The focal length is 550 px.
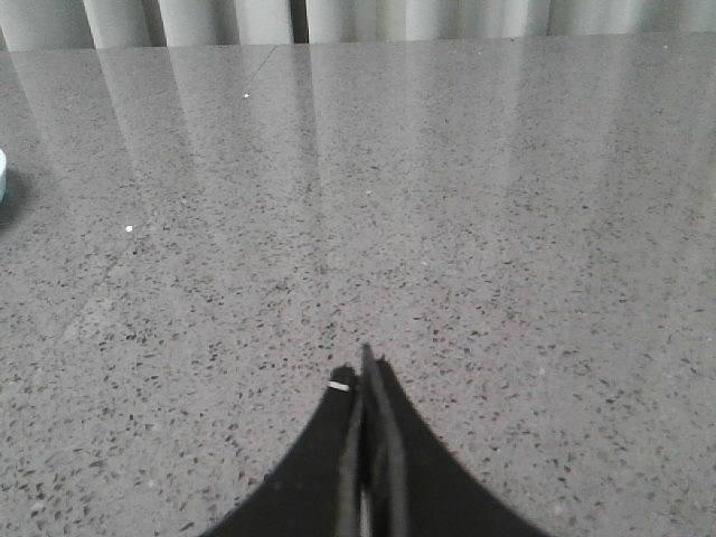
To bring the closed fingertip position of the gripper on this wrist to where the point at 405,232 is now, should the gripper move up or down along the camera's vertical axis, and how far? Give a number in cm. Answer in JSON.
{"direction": "up", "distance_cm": 4.4}

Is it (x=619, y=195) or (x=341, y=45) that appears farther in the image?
(x=341, y=45)

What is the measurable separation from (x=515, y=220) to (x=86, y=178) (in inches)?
10.34

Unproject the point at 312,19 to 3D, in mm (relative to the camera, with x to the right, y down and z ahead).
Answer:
(-49, -277, 652)

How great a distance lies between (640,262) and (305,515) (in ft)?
0.76

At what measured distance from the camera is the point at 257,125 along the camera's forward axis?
42.3 cm

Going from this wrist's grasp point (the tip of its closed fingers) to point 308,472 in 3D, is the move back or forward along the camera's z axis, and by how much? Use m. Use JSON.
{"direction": "back", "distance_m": 0.042}

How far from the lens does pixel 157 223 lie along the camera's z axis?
0.30 m

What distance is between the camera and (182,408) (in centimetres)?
18.8

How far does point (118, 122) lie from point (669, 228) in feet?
1.29

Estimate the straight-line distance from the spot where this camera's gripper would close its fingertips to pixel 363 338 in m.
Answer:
0.10

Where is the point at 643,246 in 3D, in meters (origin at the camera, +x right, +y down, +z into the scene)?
(0.136, -0.004, 0.260)

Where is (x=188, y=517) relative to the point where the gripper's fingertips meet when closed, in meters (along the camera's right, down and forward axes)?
(-0.049, 0.041, 0.039)

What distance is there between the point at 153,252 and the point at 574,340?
196mm

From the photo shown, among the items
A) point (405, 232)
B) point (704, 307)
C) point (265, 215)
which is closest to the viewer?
point (704, 307)

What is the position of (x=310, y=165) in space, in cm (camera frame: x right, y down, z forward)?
(-2.8, -5.9, 35.6)

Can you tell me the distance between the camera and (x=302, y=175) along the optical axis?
1.130 feet

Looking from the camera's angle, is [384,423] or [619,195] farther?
[619,195]

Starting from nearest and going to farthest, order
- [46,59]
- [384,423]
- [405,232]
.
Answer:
[384,423]
[405,232]
[46,59]

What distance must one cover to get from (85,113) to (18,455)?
0.36 m

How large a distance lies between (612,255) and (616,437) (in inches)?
4.22

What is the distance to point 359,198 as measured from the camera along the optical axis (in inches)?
12.35

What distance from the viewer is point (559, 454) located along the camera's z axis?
16.8 centimetres

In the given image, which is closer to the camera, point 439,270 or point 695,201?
point 439,270

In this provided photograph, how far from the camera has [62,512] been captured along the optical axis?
0.16 m

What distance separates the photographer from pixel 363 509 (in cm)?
9.7

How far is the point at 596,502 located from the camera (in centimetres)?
15.4
